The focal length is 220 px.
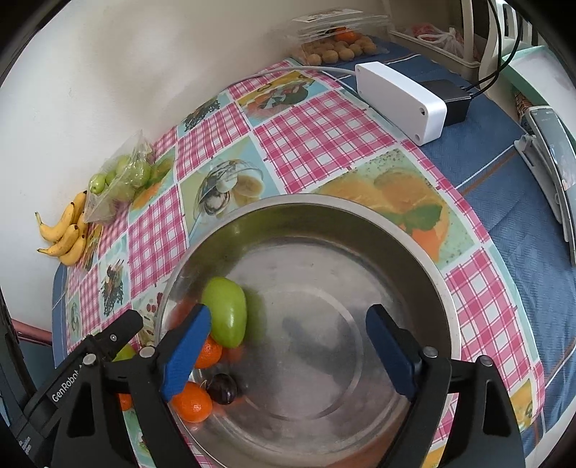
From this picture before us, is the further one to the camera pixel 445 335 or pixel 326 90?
pixel 326 90

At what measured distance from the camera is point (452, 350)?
90mm

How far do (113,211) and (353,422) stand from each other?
45.8 centimetres

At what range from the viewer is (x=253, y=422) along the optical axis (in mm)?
144

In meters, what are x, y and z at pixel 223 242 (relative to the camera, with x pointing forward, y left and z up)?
(0.184, 0.055, 0.004)

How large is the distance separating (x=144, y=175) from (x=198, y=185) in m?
0.14

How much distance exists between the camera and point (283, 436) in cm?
13.3

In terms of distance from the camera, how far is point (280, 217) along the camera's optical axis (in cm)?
17.2

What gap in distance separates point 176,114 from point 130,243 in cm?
27.4

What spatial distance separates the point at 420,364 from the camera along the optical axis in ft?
0.20

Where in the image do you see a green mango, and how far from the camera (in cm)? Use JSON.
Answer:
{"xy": [225, 311], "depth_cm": 15.1}

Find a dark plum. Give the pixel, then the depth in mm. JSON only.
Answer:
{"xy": [222, 389], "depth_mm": 144}

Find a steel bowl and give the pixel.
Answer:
(425, 252)

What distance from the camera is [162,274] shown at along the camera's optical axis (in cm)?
23.1

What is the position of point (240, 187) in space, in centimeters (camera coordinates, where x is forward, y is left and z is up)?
(22.9, 5.0, 6.5)

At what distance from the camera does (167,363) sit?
0.207 ft

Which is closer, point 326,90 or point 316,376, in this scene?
point 316,376

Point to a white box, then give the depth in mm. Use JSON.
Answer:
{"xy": [400, 101], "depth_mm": 157}

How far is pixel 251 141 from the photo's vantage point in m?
0.25

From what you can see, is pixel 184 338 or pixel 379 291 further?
pixel 379 291

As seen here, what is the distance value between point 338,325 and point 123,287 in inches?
11.88
